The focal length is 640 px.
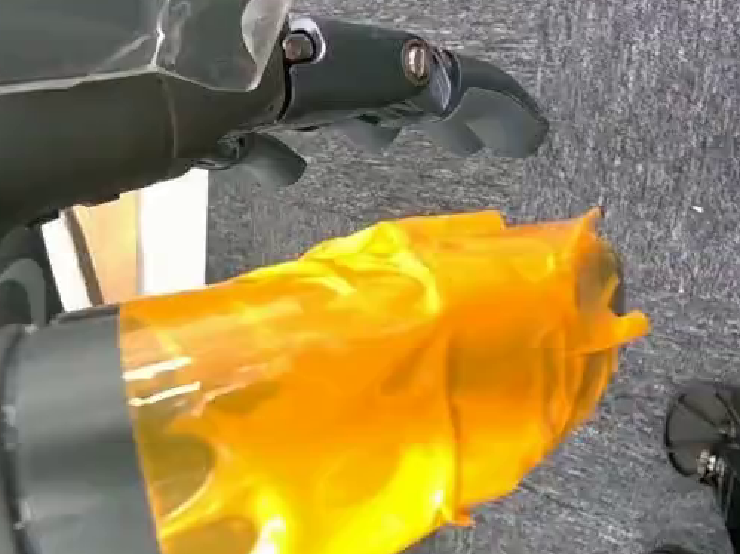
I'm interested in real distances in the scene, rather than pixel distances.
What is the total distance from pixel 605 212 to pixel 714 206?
94 mm

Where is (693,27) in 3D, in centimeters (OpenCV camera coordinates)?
(27.1, -20.9, 53.3)

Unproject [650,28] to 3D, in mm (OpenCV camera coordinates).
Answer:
(244, -216, 555)

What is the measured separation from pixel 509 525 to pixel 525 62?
49.9 centimetres

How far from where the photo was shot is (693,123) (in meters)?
0.54

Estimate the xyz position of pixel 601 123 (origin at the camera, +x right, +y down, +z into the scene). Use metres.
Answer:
(0.215, -0.142, 0.591)

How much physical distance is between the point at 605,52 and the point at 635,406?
13.08 inches

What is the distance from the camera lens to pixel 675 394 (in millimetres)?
574

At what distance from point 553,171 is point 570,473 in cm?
31.2

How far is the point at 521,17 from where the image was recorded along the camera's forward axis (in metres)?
0.63

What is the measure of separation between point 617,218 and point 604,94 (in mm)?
115

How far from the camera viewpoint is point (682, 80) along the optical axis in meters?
0.54

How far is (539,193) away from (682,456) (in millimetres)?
284

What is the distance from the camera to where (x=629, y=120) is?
57.4cm

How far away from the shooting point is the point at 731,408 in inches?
21.06

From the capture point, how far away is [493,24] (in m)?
0.65

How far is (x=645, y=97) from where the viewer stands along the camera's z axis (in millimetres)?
563

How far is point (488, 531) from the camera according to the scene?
72.5cm
